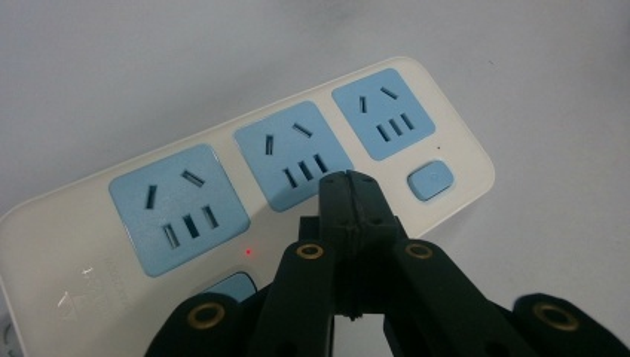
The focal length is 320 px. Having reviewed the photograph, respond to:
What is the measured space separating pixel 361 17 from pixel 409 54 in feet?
0.117

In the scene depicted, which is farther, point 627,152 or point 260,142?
point 627,152

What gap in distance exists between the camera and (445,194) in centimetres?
12.5

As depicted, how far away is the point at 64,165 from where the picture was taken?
0.130 metres

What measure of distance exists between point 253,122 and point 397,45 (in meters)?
0.114

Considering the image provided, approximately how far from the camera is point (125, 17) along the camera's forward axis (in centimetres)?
15.8

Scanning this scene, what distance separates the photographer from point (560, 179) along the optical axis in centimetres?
17.6

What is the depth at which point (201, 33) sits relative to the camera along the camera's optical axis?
16.3cm

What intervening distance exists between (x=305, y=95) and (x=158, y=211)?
68 millimetres

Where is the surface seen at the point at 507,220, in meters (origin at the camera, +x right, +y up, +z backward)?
(0.096, -0.021, -0.161)

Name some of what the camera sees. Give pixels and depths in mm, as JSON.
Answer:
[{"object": "small red light", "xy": [248, 250], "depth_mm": 103}, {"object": "strip", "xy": [223, 185], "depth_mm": 107}, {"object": "blue switch", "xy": [431, 180], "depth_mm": 125}]

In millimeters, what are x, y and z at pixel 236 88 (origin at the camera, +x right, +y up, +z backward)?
(-38, 44, -157)

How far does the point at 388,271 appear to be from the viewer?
7.6cm

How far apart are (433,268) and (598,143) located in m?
0.194

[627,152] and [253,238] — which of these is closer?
[253,238]

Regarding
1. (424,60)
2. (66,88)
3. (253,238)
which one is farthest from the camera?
(424,60)

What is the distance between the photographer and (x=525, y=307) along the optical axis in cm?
5.8

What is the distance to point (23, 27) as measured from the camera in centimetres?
14.6
